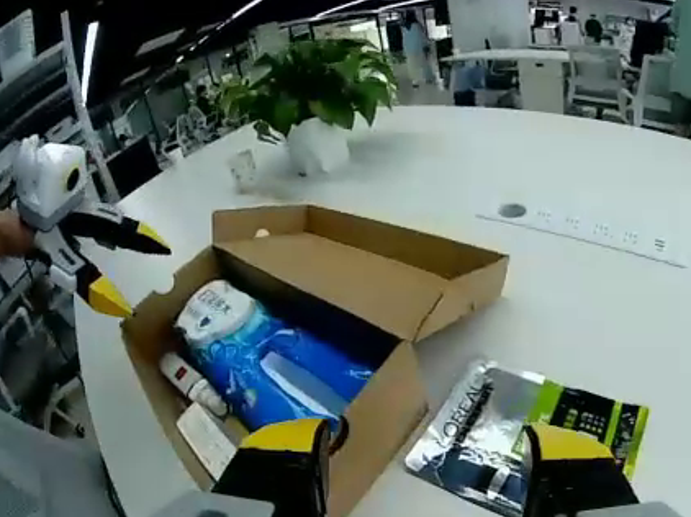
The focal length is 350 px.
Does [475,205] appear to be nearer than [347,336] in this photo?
No

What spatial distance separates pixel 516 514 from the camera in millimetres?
158

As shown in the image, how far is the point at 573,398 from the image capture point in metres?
0.207

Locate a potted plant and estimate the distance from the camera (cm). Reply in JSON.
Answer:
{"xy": [313, 89], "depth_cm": 61.7}

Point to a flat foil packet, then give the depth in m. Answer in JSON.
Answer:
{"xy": [528, 414], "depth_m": 0.212}

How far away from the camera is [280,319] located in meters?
0.311

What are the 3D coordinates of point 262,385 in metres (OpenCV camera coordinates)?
(-0.065, 0.092, 0.241)

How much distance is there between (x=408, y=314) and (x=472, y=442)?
107mm

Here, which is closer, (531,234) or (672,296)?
(672,296)

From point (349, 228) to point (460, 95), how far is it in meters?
3.928

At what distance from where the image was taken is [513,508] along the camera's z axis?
0.163m

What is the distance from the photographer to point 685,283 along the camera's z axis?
0.238 metres

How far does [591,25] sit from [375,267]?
6.304 m

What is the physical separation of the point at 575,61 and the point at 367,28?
4.369m

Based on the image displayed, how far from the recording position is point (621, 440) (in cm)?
16.2

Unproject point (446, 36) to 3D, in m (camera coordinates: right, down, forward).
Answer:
(1.449, -3.695, 4.688)

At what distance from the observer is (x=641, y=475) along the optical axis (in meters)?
0.136

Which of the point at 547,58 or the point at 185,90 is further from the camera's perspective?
the point at 185,90

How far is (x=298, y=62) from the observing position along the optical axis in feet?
1.945
